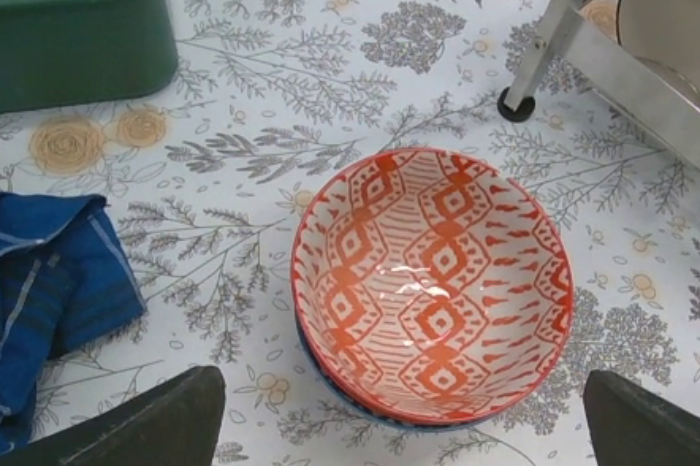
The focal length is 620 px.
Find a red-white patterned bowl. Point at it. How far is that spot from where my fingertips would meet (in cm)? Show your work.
Where the fingertips would meet: at (403, 383), depth ≈ 14.9 cm
Red-white patterned bowl: at (433, 279), depth ≈ 29.9 cm
Forward = object depth − fingertip depth = 29.9 − 14.9 = 15.0 cm
Right of the fingertips ≈ 1.3 cm
Down from the fingertips ≈ -3.2 cm
Straight-line distance = √(forward² + right² + down²) = √(15.0² + 1.3² + (-3.2)²) = 15.4 cm
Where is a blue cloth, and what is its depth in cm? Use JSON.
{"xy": [21, 278], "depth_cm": 27.7}
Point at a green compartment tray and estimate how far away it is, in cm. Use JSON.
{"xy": [3, 45], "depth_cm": 29.6}
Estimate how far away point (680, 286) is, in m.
0.367
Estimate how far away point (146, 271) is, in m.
0.327
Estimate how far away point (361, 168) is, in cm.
25.9
